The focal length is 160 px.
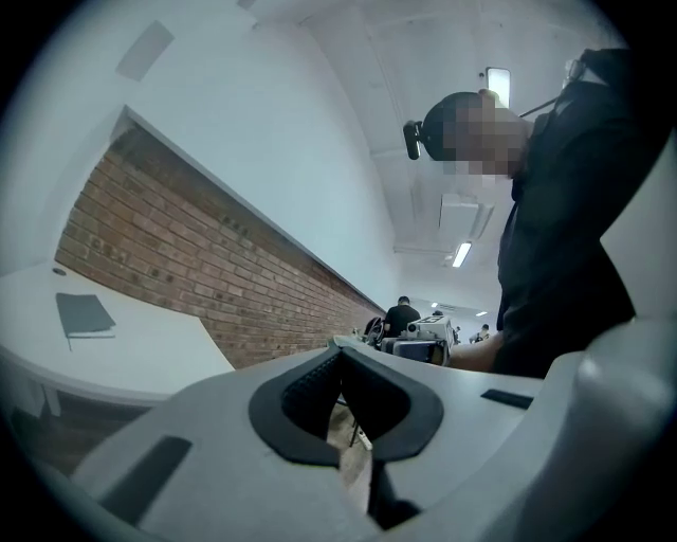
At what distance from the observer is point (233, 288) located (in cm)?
87.3

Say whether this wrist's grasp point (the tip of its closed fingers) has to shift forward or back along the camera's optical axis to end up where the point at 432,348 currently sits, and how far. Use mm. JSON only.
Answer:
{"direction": "forward", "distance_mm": 156}

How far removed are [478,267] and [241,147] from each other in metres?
4.97

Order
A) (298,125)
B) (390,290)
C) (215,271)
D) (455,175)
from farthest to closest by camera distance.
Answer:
1. (390,290)
2. (455,175)
3. (298,125)
4. (215,271)

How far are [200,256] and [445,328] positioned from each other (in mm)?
1044

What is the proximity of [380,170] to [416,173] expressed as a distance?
1.777 feet

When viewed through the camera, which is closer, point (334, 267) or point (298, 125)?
point (298, 125)

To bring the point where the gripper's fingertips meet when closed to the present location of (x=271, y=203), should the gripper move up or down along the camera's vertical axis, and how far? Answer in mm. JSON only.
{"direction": "up", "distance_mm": 433}

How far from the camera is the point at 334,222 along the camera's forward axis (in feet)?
4.79

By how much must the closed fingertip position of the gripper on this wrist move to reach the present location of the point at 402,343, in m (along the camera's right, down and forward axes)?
(0.094, 0.068, 0.123)

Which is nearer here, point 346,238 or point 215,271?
point 215,271

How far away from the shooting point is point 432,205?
243.8 cm

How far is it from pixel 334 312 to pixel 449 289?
3.54 m

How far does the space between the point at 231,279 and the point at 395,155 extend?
238.4 centimetres

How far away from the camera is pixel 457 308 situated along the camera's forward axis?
381.5 cm

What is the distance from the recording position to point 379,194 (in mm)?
2413

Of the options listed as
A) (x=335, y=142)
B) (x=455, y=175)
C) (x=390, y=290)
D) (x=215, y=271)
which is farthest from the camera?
(x=390, y=290)

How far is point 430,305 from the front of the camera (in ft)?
13.65

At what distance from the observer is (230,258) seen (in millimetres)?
838

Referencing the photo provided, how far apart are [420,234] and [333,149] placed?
2.66 meters

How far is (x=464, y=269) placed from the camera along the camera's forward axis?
3657mm

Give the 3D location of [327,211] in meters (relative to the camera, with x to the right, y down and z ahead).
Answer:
(-0.100, -0.492, 1.338)

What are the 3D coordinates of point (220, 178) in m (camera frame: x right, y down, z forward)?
(-0.555, -0.420, 0.592)

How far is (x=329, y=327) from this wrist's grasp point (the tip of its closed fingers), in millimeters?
1938

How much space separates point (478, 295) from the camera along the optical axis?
342.7 cm

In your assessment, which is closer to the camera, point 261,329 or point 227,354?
point 227,354

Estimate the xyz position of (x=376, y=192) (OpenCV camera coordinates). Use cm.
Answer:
(56.7, -116.1, 228.2)
